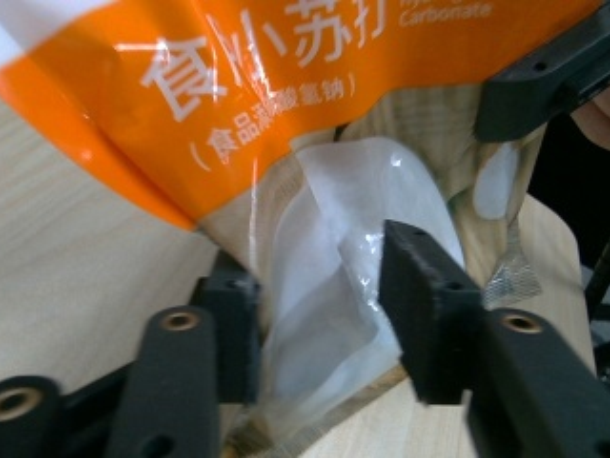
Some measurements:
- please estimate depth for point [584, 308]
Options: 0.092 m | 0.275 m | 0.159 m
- 0.275 m
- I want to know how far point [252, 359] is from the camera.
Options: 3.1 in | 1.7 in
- 3.1 in
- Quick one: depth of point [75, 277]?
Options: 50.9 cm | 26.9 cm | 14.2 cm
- 14.2 cm
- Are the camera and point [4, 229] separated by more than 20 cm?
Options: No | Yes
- No
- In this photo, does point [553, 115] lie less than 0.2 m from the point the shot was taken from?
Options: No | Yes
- Yes
